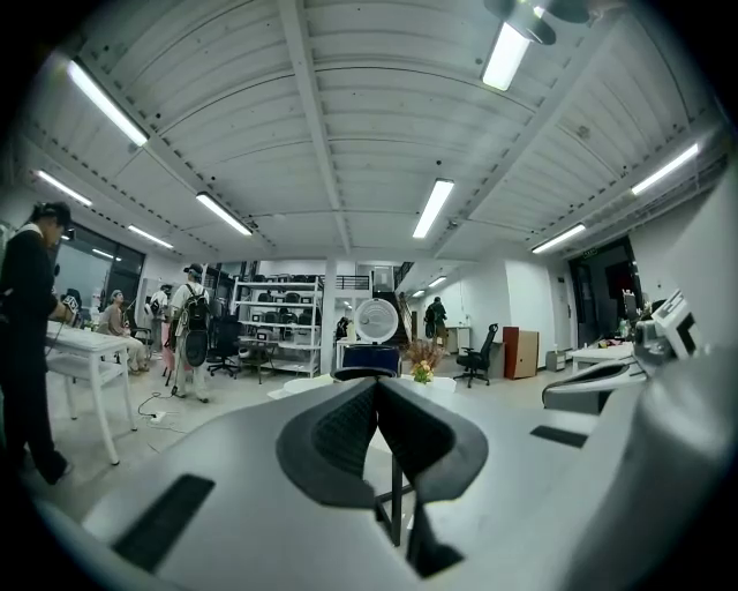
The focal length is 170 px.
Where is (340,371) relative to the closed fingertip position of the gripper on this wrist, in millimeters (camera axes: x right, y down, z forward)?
(-130, 236, 503)

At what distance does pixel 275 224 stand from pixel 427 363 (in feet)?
11.343

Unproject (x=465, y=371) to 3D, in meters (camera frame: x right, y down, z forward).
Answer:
(1.924, 1.629, 3.236)

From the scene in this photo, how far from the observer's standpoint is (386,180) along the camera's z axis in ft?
6.655

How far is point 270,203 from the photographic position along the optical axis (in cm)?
235.4

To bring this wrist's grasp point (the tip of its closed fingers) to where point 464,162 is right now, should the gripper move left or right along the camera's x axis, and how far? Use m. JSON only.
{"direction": "right", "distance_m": 1.043}

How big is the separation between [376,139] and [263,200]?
1935mm

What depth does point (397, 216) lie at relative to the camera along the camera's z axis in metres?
2.802

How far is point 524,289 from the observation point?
9.913 feet

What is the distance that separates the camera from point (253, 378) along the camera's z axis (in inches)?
100.00

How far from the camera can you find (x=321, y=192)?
2.225 meters

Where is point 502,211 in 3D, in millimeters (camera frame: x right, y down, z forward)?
(2150, -1371, 2365)

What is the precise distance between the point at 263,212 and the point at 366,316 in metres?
2.849

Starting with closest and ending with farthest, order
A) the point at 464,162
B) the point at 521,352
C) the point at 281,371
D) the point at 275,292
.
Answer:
1. the point at 464,162
2. the point at 521,352
3. the point at 281,371
4. the point at 275,292

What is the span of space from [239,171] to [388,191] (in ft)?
6.640

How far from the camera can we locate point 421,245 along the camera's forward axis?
3.843 metres

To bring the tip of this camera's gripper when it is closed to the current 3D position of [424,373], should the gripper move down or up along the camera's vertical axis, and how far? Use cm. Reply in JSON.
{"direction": "down", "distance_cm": 29.9}

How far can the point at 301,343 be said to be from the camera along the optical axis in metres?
3.176

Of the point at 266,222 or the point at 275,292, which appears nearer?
the point at 266,222

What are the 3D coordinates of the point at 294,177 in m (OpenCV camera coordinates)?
(-1.026, -1.517, 1.903)

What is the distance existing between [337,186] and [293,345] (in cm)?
279.5

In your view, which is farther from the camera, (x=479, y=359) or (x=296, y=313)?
(x=296, y=313)

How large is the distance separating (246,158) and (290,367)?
11.232ft

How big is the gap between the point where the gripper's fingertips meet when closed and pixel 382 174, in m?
2.387

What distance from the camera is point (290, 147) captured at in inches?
57.25

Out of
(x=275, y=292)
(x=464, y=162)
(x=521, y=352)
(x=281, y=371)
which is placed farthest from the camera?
(x=275, y=292)

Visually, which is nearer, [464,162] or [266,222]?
[464,162]
